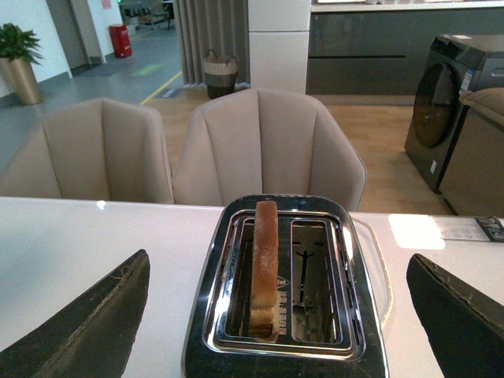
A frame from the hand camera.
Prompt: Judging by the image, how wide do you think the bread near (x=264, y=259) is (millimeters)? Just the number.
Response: 20

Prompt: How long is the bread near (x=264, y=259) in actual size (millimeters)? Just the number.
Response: 115

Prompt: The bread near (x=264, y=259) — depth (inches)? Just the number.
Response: 9.7

